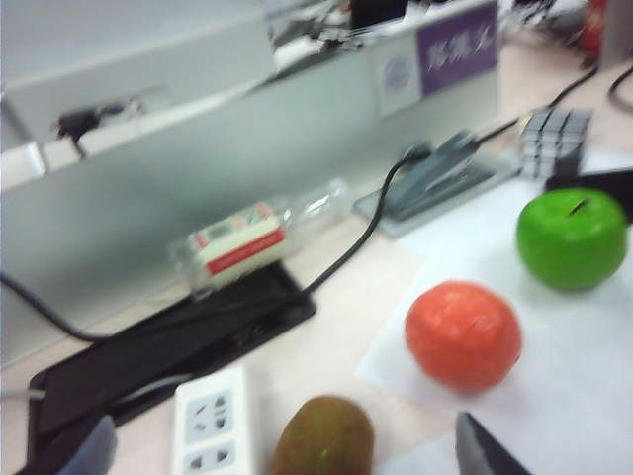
Q: How far left or right should I steer the arm to line up with the white power strip in cm? A rough figure will do. Tell me briefly.
A: 7 cm to the left, approximately.
Q: How far must the arm move sideways so the gripper is aligned with the apple at pixel (x=570, y=228) in cm? A rough figure will do. Tell me briefly.
A: It's 19 cm to the right.
Q: Range to the apple at pixel (x=570, y=228) in cm? A rough figure will do. Tell me briefly.
A: The apple at pixel (x=570, y=228) sits about 33 cm away.
Q: Would the gripper still be short of the white power strip after advancing 7 cm in the direction it points?
A: Yep
